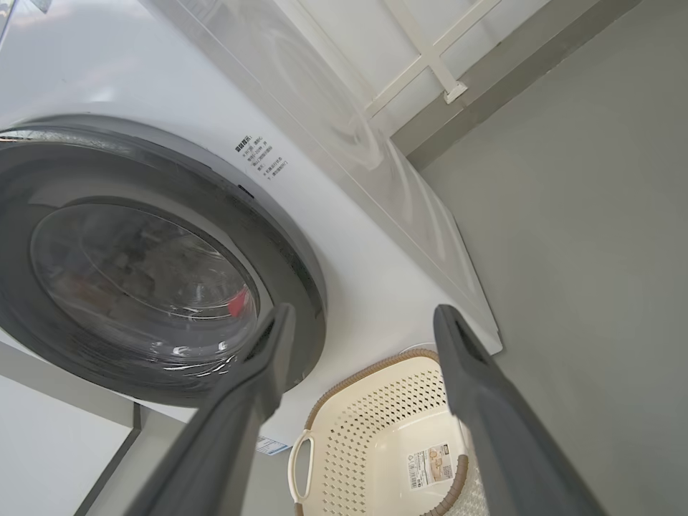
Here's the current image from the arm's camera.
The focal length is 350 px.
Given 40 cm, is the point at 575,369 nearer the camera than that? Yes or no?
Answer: No.
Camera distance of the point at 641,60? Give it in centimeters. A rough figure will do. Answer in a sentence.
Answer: Relative to the camera, the point at 641,60 sits at a depth of 81 cm.
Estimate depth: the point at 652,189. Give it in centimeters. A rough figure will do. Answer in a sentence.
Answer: The z-distance from the camera to the point at 652,189 is 59 cm.
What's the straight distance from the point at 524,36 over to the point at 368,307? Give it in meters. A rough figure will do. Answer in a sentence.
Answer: A straight line from the point at 524,36 to the point at 368,307 would be 1.18 m long.
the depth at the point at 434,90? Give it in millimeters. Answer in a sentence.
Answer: Measured from the camera, the point at 434,90 is 1363 mm away.
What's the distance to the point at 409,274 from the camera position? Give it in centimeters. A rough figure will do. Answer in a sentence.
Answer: The depth of the point at 409,274 is 48 cm.
